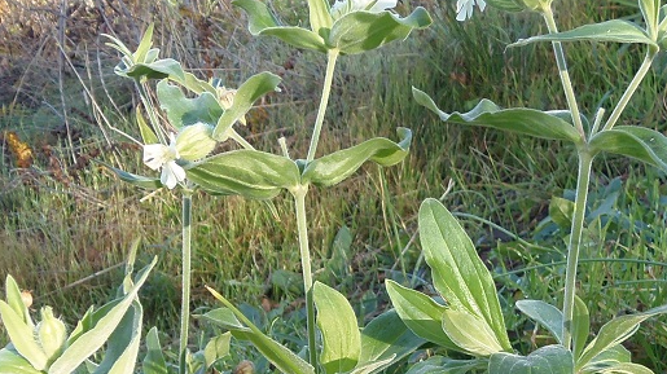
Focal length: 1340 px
> The green stem at pixel (579, 187) — how long is it?
About 19.1 centimetres.
> Report the depth value at the green stem at pixel (579, 187).
74.1 centimetres.
